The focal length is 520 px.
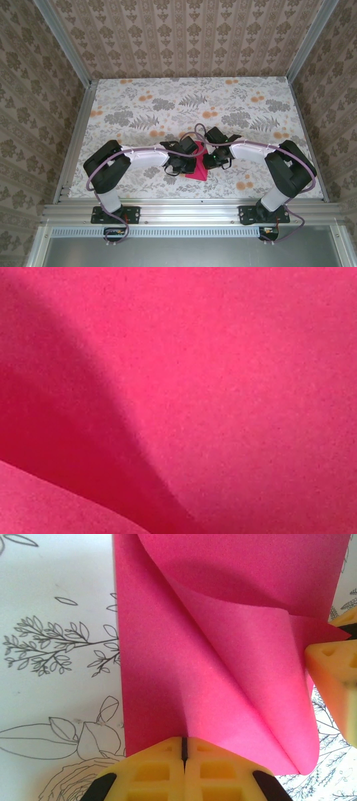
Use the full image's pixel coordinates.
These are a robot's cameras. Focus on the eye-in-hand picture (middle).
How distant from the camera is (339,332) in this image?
2.91 inches

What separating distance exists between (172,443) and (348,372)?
29 mm

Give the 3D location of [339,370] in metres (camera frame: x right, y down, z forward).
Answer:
(0.023, -0.004, 0.075)

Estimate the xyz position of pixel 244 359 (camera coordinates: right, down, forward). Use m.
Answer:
(0.010, -0.006, 0.078)

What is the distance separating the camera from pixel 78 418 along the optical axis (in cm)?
8.6

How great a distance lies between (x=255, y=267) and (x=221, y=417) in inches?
0.88

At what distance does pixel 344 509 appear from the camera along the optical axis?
0.08m

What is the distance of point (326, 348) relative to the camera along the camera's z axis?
0.245 ft

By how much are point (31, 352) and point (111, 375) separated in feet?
0.05

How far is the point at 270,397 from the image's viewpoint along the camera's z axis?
0.08m

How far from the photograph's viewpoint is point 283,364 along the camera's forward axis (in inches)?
3.01

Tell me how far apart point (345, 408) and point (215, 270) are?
0.03 m

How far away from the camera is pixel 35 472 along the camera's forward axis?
0.09m

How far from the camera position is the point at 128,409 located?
8.4cm

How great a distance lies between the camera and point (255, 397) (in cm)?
7.8

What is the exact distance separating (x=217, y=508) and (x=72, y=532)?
2.5 cm

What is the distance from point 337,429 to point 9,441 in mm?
54

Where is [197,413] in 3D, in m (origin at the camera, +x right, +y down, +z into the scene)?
(0.003, 0.002, 0.081)
